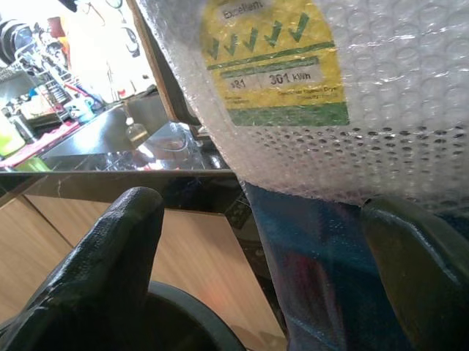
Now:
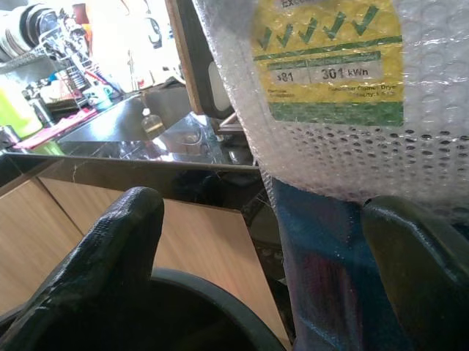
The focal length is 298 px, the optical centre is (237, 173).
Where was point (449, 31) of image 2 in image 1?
[373, 35]
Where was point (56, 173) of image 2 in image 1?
[42, 189]
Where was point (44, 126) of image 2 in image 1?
[27, 143]
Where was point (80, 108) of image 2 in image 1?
[62, 122]
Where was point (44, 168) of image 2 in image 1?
[29, 185]
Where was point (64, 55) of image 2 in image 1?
[42, 69]
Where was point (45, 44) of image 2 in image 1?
[21, 60]
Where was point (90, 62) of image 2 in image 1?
[69, 75]
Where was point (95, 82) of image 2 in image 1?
[76, 95]
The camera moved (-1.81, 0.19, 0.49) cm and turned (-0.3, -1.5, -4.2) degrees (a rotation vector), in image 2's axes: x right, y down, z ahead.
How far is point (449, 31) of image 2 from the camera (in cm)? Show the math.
In image 1: (373, 35)
Lens distortion: small
Without the rotation = (373, 35) rotated by (0.3, 1.5, 4.2) degrees = (393, 42)
Shift in x = 393 - 449 = -56 px
Pixels from centre = 393 - 237 = 156 px
Depth = (focal length * move right - pixels from centre * move ahead) / shift = (298 * (-1.81) - 156 * 0.49) / (-56) = (-539.38 - 76.44) / (-56) = -615.82 / (-56) = 11.0 cm
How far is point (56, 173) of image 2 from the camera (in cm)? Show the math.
In image 1: (42, 189)
Lens distortion: small
Without the rotation = (42, 189) rotated by (0.3, 1.5, 4.2) degrees = (52, 173)
Shift in x = 52 - 56 = -4 px, too small to triangulate
Depth by eye ~ 93.1 cm
